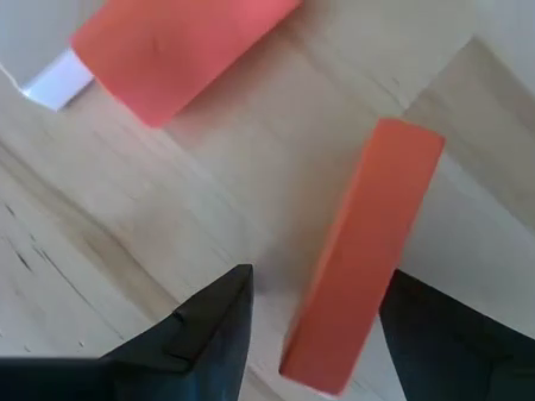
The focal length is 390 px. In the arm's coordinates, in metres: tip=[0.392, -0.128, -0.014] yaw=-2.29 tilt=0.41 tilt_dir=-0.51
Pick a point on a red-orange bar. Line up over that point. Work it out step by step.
Red-orange bar: at (360, 256)
Spot straight below the gripper: (323, 284)
Gap right in the image: about 0.008 m
Gap up in the image: about 0.009 m
Image right, in the arm's axes = (cos(yaw), sin(yaw)) = (cos(-2.29), sin(-2.29)) = (-0.659, -0.752)
Image up, in the arm's axes = (-sin(yaw), cos(yaw)) = (0.752, -0.659)
Move = gap right * image right + gap up * image up = 0.008 * (-0.659, -0.752) + 0.009 * (0.752, -0.659) = (0.001, -0.012) m
Goal = tip + move = (0.392, -0.128) + (0.001, -0.012) = (0.393, -0.140) m
Length of the move = sqrt(0.001^2 + (-0.012)^2) = 0.012 m
Already lined up (within 0.02 m)? 0.012 < 0.02, so yes
